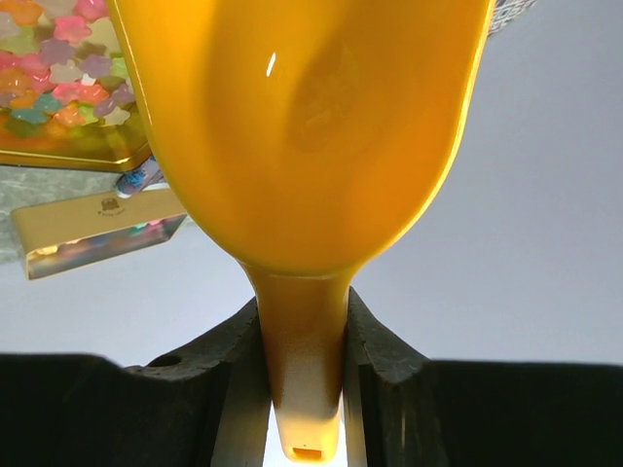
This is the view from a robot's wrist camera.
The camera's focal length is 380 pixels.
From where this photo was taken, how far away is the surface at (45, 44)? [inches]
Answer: It's about 9.1 in away.
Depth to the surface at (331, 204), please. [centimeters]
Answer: The depth is 8.0 cm.
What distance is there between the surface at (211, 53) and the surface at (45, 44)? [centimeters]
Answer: Roughly 23.4 cm.
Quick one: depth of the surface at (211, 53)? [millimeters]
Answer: I'd estimate 70 mm.
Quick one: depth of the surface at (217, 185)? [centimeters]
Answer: Somewhere near 7.9 cm.
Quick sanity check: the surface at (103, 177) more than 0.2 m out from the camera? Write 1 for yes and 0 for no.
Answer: 1
